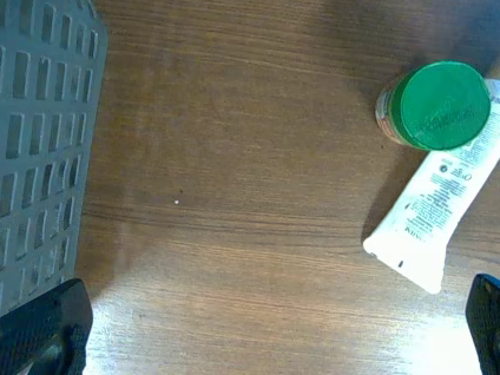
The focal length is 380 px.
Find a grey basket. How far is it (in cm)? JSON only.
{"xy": [6, 34], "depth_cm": 20.9}
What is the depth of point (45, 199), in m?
0.296
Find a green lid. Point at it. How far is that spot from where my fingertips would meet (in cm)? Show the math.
Where the fingertips would meet: pixel (278, 299), depth ≈ 9.5 cm
Green lid: pixel (441, 97), depth ≈ 27.6 cm
Forward = object depth - fingertip depth = 27.6 - 9.5 = 18.1 cm
Right of the fingertips ≈ 11.6 cm
Down from the fingertips ≈ -8.2 cm
Distance = sqrt(forward^2 + right^2 + down^2) = sqrt(18.1^2 + 11.6^2 + (-8.2)^2) = 23.0 cm
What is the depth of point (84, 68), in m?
0.316
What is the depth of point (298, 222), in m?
0.373
